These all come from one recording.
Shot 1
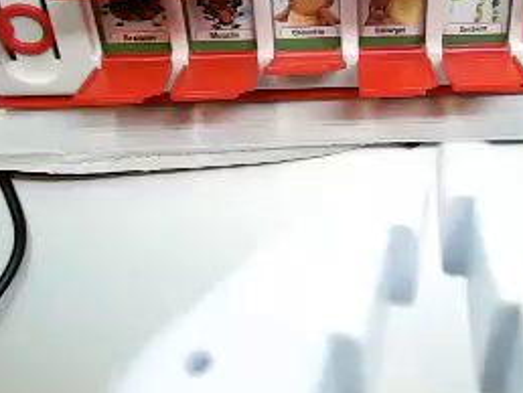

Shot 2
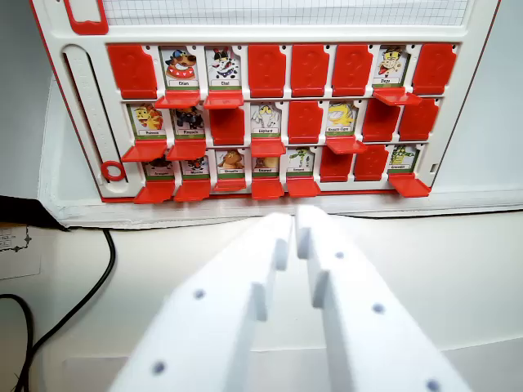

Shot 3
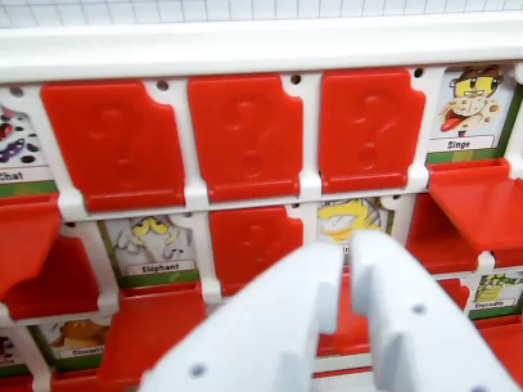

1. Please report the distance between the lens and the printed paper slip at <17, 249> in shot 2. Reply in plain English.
The picture puts the printed paper slip at <17, 249> in shot 2 at a depth of 26.9 cm.
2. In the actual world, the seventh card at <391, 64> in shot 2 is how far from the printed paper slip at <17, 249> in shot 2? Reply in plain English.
The printed paper slip at <17, 249> in shot 2 lies at a distance from the seventh card at <391, 64> in shot 2 of about 37.0 cm.
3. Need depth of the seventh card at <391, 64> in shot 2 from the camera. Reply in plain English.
Relative to the camera, the seventh card at <391, 64> in shot 2 sits at a depth of 21.7 cm.
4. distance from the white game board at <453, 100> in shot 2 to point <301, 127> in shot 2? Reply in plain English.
The Euclidean distance from the white game board at <453, 100> in shot 2 to point <301, 127> in shot 2 measures 12.2 cm.
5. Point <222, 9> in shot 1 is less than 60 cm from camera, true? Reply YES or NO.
YES
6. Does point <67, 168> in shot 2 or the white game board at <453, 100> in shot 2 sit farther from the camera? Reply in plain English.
Depth comparison of point <67, 168> in shot 2 and the white game board at <453, 100> in shot 2: the farther is point <67, 168> in shot 2.
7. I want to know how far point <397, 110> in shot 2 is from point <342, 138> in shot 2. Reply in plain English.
From point <397, 110> in shot 2 to point <342, 138> in shot 2 it is 4.8 cm.
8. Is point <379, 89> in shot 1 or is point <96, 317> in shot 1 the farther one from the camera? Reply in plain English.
Seen from the camera, of point <379, 89> in shot 1 and point <96, 317> in shot 1 the further one is point <96, 317> in shot 1.
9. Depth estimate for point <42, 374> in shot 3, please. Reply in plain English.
Point <42, 374> in shot 3 appears at a camera distance of 16.6 cm.
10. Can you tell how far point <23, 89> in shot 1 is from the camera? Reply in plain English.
Point <23, 89> in shot 1 is at a depth of 28.0 cm.
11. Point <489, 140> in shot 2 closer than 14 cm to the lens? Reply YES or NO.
NO
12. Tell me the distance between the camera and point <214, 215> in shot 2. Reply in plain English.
Point <214, 215> in shot 2 is at a depth of 27.7 cm.
